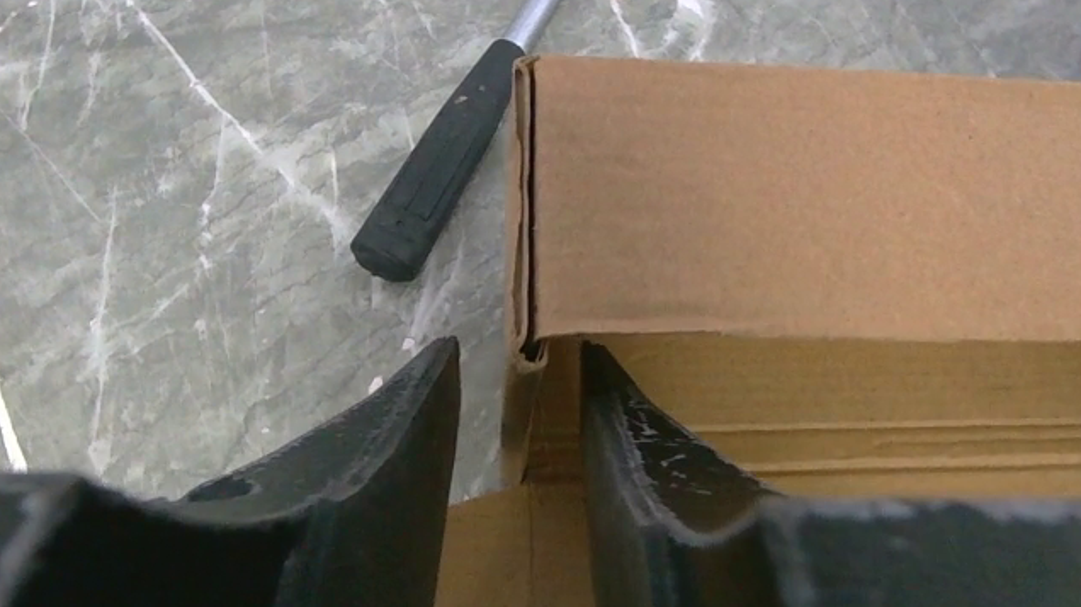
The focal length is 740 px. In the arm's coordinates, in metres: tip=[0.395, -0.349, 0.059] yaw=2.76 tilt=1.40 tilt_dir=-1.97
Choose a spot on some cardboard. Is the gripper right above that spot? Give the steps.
Cardboard: pixel (920, 276)
Spot straight below the gripper: (520, 354)
Gap right in the image ≈ 0.054 m
Gap up in the image ≈ -0.008 m, after correcting for the viewing angle (in raw pixels, the point is above the landing spot)
Image right, in the arm's axes = (cos(yaw), sin(yaw)) = (cos(2.76), sin(2.76)) = (-0.928, 0.372)
Image up, in the arm's axes = (-sin(yaw), cos(yaw)) = (-0.372, -0.928)
Move = gap right * image right + gap up * image up = 0.054 * (-0.928, 0.372) + (-0.008) * (-0.372, -0.928) = (-0.047, 0.028) m
New position = tip + move = (0.395, -0.349) + (-0.047, 0.028) = (0.348, -0.321) m
Distance to move = sqrt((-0.047)^2 + 0.028^2) = 0.055 m
Lined up (within 0.02 m)? 0.055 >= 0.02, so no
